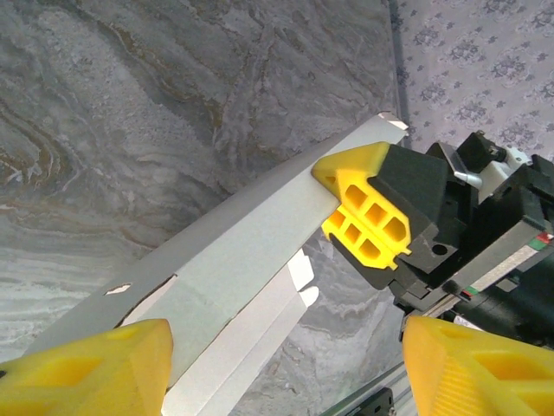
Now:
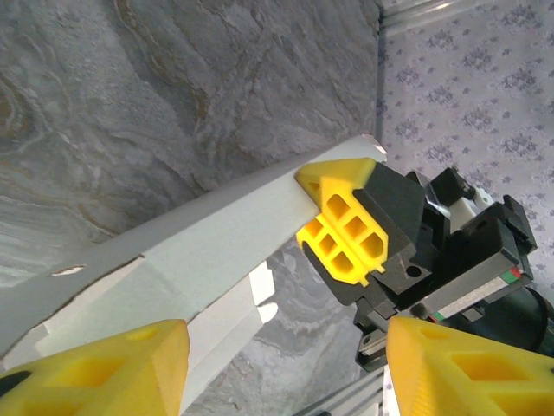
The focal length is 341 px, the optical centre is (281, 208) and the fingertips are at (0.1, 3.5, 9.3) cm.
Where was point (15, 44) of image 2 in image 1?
[43, 98]
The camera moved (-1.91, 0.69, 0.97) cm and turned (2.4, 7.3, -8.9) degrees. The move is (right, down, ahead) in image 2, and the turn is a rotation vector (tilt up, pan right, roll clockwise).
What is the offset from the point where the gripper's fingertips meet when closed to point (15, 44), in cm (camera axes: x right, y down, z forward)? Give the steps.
In image 1: (43, 98)
Lens distortion: small
Corrected for the turn = (43, 98) rotated by (-2.4, -7.3, 8.9) degrees = (-2, 61)
Parallax in x = -2 - 15 = -17 px
Pixels from centre = -2 - 281 = -283 px
Depth = (focal length * move right - pixels from centre * move ahead) / parallax = (341 * (-1.91) - (-283) * 0.97) / (-17) = (-651.31 - (-274.51)) / (-17) = -376.8 / (-17) = 22.2 cm
Right of the camera ~ -17.6 cm
Down from the camera ~ -10.8 cm
Offset = (right, down, depth) - fingertips = (-17.6, -10.8, 22.2) - (0.1, 3.5, 9.3) = (-17.7, -14.3, 12.9) cm
Would the fingertips close on that exact spot? no
